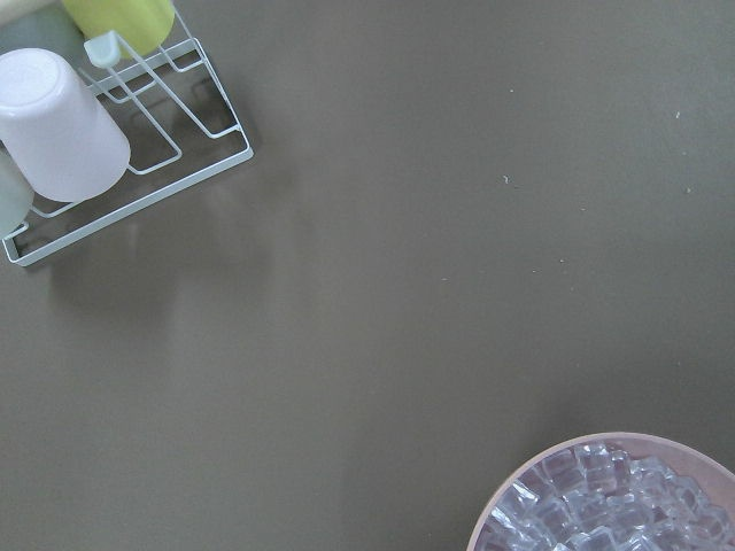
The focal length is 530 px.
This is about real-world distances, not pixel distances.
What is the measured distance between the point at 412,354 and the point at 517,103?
24.5 centimetres

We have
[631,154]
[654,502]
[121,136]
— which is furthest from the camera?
[631,154]

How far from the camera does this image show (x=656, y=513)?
0.344m

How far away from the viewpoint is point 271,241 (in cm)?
46.1

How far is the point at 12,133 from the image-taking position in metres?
0.330

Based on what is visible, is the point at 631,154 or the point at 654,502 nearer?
the point at 654,502

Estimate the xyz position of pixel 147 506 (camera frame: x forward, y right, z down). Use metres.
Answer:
(0.414, -0.171, 0.177)

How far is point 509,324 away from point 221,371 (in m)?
0.238

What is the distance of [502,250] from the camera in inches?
17.72

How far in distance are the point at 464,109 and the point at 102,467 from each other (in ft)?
1.406

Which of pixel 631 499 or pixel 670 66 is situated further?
pixel 670 66

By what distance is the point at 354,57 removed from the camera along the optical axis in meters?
0.500

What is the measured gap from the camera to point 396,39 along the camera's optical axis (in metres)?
0.502

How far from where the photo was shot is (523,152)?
47.0 cm

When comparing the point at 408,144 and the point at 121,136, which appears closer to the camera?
the point at 121,136

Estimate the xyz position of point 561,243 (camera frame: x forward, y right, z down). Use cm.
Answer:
(44.9, 16.2, -2.9)

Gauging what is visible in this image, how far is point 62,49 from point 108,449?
0.303 meters

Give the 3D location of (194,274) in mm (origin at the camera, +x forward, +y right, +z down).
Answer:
(457, -148, -3)

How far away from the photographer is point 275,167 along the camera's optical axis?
1.566 ft

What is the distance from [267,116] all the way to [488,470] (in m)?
0.358

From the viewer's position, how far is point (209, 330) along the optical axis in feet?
1.461

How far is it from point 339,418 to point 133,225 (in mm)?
246

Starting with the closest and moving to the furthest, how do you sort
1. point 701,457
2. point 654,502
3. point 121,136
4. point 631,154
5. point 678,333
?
1. point 701,457
2. point 654,502
3. point 121,136
4. point 678,333
5. point 631,154
